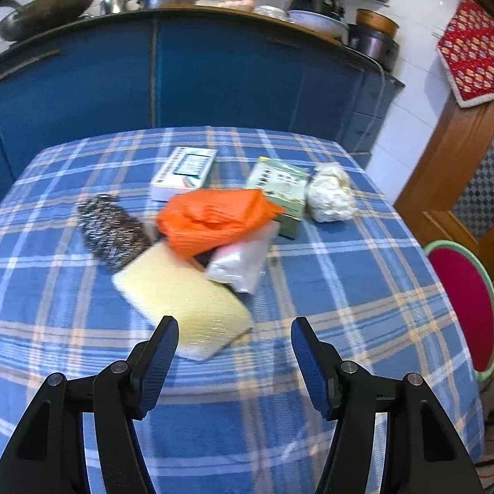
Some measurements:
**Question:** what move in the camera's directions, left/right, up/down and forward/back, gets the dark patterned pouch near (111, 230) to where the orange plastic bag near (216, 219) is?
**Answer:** 7.8 cm right, 0.3 cm up and 1.2 cm back

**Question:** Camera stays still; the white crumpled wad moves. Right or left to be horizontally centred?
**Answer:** left

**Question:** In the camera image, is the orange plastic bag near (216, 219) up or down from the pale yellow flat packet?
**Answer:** up

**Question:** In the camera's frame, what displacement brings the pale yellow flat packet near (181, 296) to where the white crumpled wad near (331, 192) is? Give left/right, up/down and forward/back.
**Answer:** 11.8 cm right, 8.2 cm up and 5.4 cm forward

